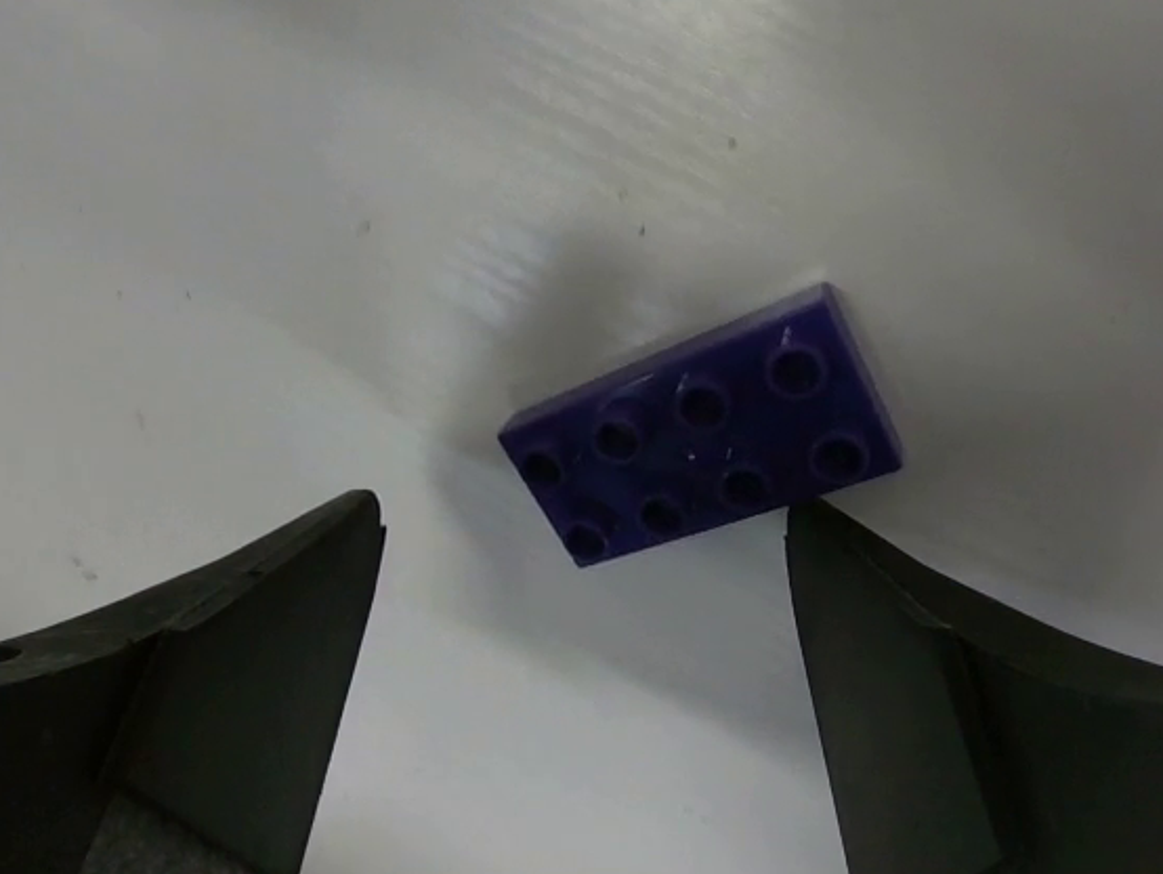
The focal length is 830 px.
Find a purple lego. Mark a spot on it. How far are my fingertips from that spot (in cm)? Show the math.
Where the fingertips would meet: pixel (580, 514), depth ≈ 14.9 cm
Purple lego: pixel (750, 419), depth ≈ 13.1 cm
Ahead = object depth − fingertip depth = 13.1 − 14.9 = -1.8 cm
Right of the fingertips ≈ 2.8 cm
Down from the fingertips ≈ -1.7 cm
Straight-line distance = √(ahead² + right² + down²) = √((-1.8)² + 2.8² + (-1.7)²) = 3.7 cm
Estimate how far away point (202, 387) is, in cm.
17.6
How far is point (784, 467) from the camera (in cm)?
13.3
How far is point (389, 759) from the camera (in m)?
0.217
